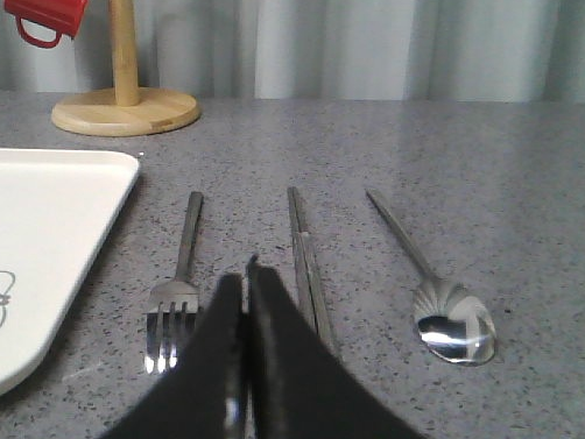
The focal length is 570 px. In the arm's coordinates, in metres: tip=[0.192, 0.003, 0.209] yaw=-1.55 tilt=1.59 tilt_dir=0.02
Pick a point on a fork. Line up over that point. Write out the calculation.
Fork: pixel (174, 298)
Going straight down, the gripper lands: below the picture
Offset right in the picture ≈ -0.037 m
Offset up in the picture ≈ 0.143 m
Picture right, in the arm's axes = (cos(yaw), sin(yaw)) = (cos(-1.55), sin(-1.55)) = (0.021, -1.000)
Picture up, in the arm's axes = (-sin(yaw), cos(yaw)) = (1.000, 0.021)
Move = offset right × picture right + offset up × picture up = -0.037 × (0.021, -1.000) + 0.143 × (1.000, 0.021) = (0.142, 0.040) m
Goal = tip + move = (0.192, 0.003) + (0.142, 0.040) = (0.334, 0.043) m
Length of the move = √(0.142² + 0.040²) = 0.148 m
Lined up before moving (within 0.02 m)? 0.148 ≥ 0.02, so no
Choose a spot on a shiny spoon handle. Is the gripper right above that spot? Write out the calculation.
Shiny spoon handle: pixel (373, 193)
Going straight down, the gripper lands: below the picture
Offset right in the picture ≈ 0.092 m
Offset up in the picture ≈ 0.287 m
Picture right, in the arm's axes = (cos(yaw), sin(yaw)) = (cos(-1.55), sin(-1.55)) = (0.021, -1.000)
Picture up, in the arm's axes = (-sin(yaw), cos(yaw)) = (1.000, 0.021)
Move = offset right × picture right + offset up × picture up = 0.092 × (0.021, -1.000) + 0.287 × (1.000, 0.021) = (0.289, -0.086) m
Goal = tip + move = (0.192, 0.003) + (0.289, -0.086) = (0.481, -0.083) m
Length of the move = √(0.289² + (-0.086)²) = 0.302 m
Lined up (within 0.02 m)? 0.302 ≥ 0.02, so no
